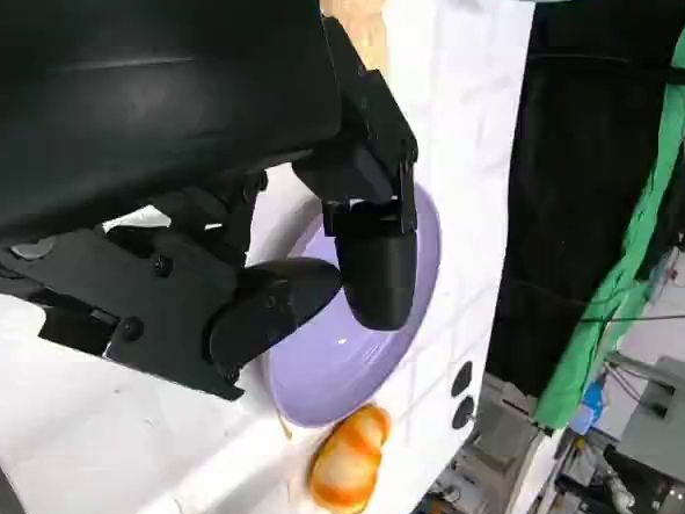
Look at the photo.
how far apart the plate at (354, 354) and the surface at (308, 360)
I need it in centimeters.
5.8 cm
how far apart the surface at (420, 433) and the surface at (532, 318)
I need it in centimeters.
46.6 cm
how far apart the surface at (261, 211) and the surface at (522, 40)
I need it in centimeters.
36.8 cm
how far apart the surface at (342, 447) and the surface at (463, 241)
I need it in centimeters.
25.1 cm
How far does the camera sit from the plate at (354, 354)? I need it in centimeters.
39.6 cm
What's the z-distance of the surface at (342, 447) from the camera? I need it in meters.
0.403 m
